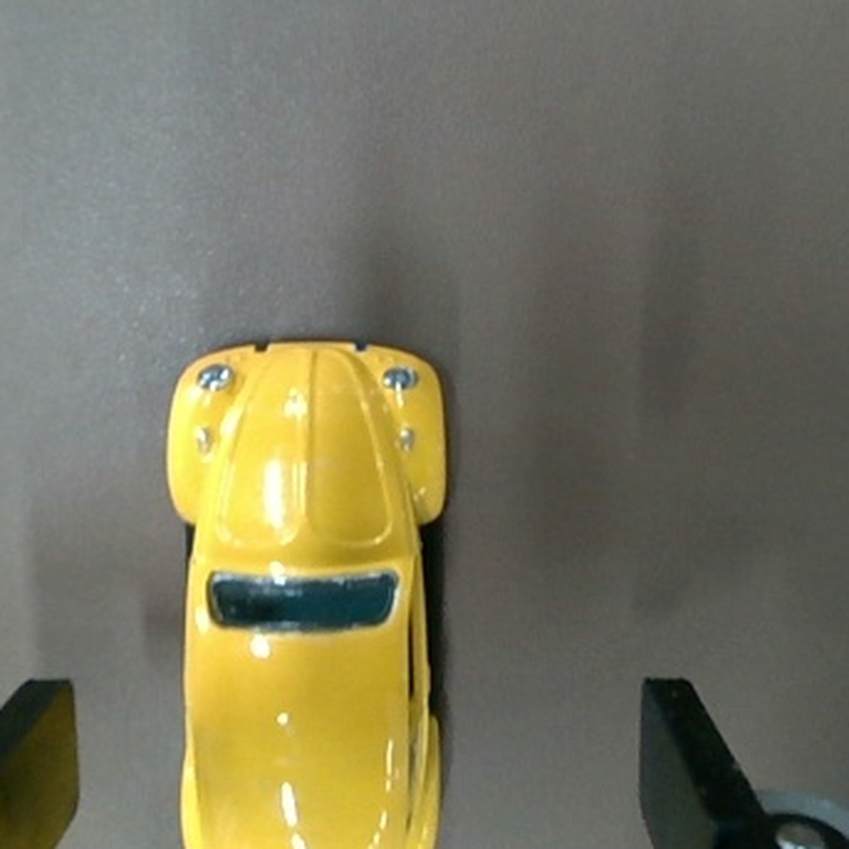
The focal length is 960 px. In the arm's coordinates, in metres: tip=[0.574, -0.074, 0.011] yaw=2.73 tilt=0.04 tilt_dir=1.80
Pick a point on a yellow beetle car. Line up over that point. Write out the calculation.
Yellow beetle car: pixel (303, 634)
Where the gripper would land: (360, 697)
Gap right in the picture ≈ -0.008 m
Gap up in the picture ≈ 0.017 m
Picture right, in the arm's axes = (cos(yaw), sin(yaw)) = (cos(2.73), sin(2.73)) = (-0.916, 0.400)
Picture up, in the arm's axes = (-sin(yaw), cos(yaw)) = (-0.400, -0.916)
Move = gap right · picture right + gap up · picture up = -0.008 · (-0.916, 0.400) + 0.017 · (-0.400, -0.916) = (0.001, -0.019) m
New position = tip + move = (0.574, -0.074) + (0.001, -0.019) = (0.575, -0.093) m
Length of the move = √(0.001² + (-0.019)²) = 0.019 m
Lined up before moving (within 0.02 m)? 0.019 < 0.02, so yes
